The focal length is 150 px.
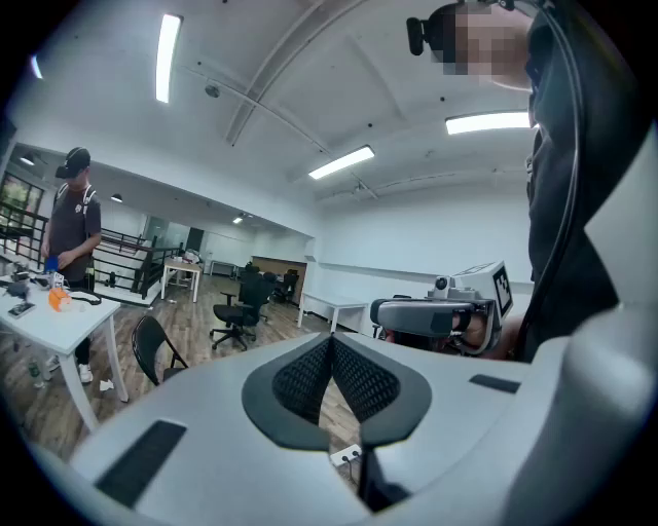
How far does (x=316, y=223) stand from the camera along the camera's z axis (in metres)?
4.234

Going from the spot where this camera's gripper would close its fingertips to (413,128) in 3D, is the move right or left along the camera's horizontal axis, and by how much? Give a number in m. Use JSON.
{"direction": "right", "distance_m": 1.120}

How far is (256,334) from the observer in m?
2.270

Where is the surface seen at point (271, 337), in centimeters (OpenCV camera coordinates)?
(-94.7, 129.9, 231.5)

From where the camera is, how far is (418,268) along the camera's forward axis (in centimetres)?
246.8

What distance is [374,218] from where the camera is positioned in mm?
3253

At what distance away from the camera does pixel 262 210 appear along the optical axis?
3135mm

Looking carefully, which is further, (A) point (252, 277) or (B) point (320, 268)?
(B) point (320, 268)

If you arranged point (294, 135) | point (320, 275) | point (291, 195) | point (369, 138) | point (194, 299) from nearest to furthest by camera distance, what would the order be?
point (369, 138)
point (294, 135)
point (194, 299)
point (291, 195)
point (320, 275)

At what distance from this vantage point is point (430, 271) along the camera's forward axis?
232.4 centimetres

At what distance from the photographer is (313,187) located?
3.763 metres

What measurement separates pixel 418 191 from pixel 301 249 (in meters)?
3.610

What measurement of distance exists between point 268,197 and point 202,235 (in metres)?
4.534

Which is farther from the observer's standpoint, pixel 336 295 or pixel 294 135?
pixel 336 295

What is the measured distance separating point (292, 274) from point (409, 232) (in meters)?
3.364

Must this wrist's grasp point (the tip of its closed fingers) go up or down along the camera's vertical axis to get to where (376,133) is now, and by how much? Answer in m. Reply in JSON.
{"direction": "up", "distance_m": 1.952}

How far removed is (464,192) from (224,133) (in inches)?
179.53

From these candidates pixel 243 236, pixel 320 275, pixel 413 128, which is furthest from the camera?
pixel 243 236

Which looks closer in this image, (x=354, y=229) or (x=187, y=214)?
(x=354, y=229)

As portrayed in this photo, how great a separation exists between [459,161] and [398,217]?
149.4 cm

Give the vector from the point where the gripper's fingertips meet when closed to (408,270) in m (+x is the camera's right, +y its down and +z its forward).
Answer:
(1.417, 0.154, 2.485)

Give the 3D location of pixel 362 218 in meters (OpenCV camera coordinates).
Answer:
(0.768, -0.951, 3.479)

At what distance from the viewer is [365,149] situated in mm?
1698

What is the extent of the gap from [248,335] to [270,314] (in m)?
1.436

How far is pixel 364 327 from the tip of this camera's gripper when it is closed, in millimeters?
3270

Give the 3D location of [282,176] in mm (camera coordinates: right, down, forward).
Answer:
(-1139, -2018, 3407)

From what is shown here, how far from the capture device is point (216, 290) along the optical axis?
4184 millimetres
